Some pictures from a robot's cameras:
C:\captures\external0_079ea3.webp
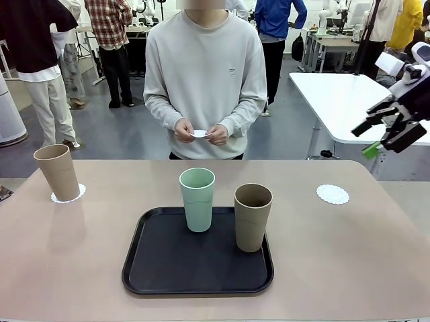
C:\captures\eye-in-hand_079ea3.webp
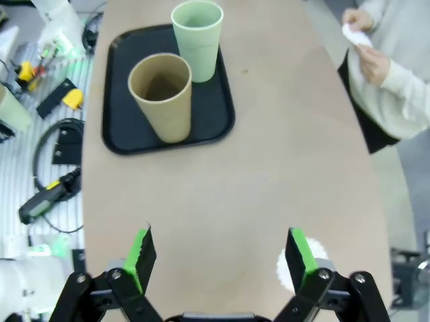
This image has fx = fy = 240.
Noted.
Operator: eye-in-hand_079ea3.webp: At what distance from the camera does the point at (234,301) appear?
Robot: The camera is 37.2 cm from the point at (234,301).
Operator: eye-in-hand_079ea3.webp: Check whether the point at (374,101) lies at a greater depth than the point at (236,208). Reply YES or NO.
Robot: YES
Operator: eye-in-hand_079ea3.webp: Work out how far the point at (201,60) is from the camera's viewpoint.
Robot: Depth: 41.5 cm.
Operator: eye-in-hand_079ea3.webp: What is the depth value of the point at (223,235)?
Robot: Roughly 40.4 cm.
